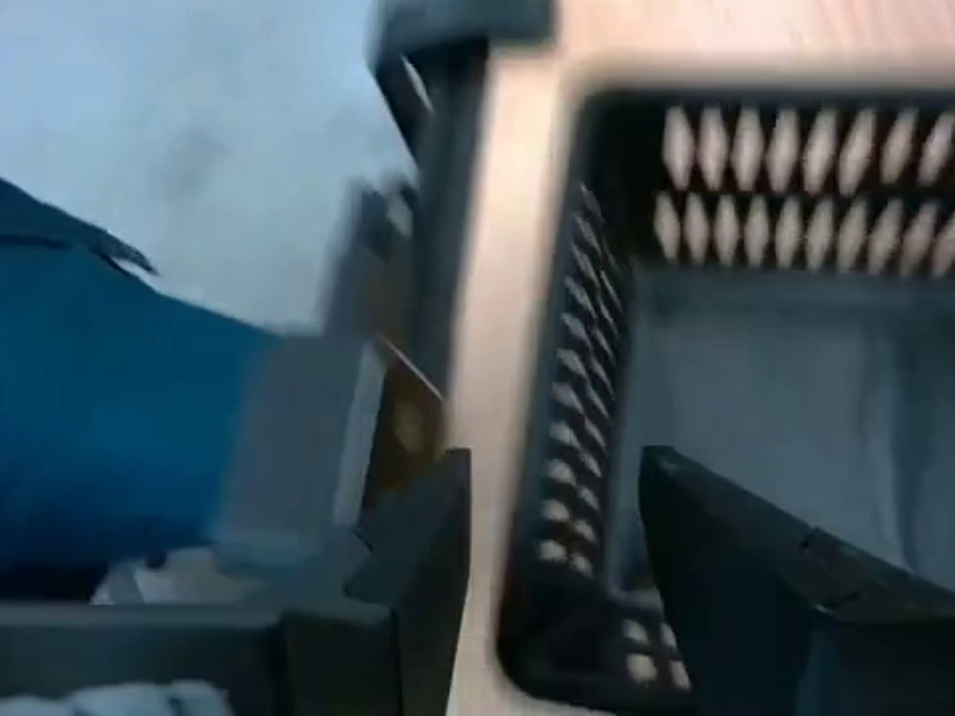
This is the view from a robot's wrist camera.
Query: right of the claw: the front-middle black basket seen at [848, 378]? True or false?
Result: true
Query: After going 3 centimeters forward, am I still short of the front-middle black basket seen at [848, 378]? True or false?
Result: true
